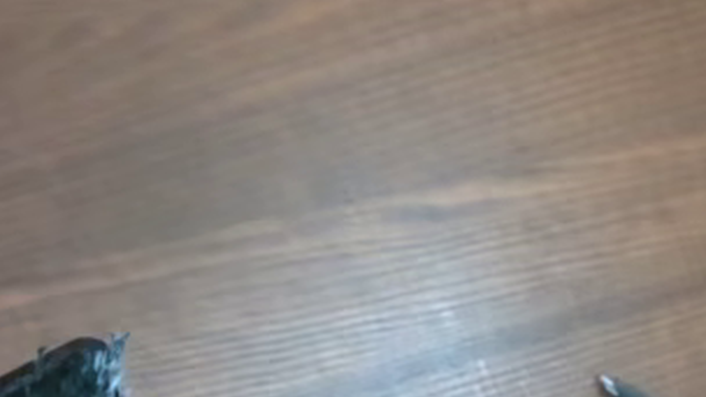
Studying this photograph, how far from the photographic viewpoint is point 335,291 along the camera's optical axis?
1.098ft

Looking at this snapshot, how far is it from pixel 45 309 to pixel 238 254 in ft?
0.24

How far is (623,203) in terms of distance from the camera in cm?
36.5

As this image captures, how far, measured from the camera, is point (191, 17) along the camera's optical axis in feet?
1.28

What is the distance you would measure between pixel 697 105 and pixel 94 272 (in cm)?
31.2

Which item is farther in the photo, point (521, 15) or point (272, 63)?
point (521, 15)

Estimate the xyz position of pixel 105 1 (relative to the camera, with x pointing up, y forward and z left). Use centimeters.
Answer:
(9.7, 38.8, 11.9)

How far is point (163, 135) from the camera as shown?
0.36 meters

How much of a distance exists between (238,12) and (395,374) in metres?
0.20

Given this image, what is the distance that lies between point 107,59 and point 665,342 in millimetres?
291

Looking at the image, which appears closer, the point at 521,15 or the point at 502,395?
the point at 502,395

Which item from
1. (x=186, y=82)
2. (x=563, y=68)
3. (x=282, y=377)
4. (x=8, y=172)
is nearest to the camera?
(x=282, y=377)

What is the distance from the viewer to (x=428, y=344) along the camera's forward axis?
12.91 inches

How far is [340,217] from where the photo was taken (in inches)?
13.76

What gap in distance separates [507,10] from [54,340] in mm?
269

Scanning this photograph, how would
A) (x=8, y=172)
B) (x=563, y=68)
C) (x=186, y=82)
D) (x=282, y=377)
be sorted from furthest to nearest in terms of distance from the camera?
1. (x=563, y=68)
2. (x=186, y=82)
3. (x=8, y=172)
4. (x=282, y=377)

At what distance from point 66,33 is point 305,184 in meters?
0.14

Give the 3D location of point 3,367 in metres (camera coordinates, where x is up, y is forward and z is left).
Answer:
(-0.061, 0.313, 0.126)

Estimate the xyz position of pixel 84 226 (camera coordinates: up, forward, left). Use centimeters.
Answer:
(-1.0, 33.8, 10.8)

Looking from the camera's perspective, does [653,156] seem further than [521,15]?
No

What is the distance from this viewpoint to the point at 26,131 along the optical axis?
354mm

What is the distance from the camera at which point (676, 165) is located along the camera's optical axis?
378 millimetres

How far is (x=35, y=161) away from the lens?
0.35m
